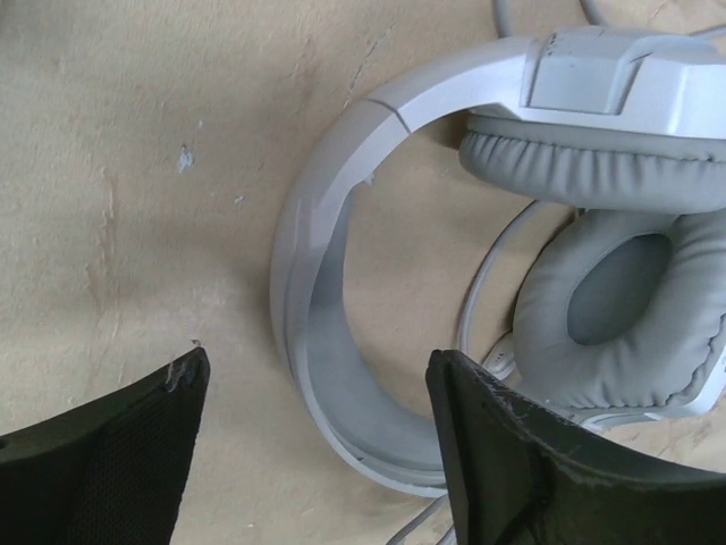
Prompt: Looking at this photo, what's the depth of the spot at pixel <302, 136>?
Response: The depth is 179 millimeters.

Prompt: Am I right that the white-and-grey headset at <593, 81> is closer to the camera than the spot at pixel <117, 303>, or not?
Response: yes

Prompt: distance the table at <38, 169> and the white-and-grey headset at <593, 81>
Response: It comes to 165 millimeters.

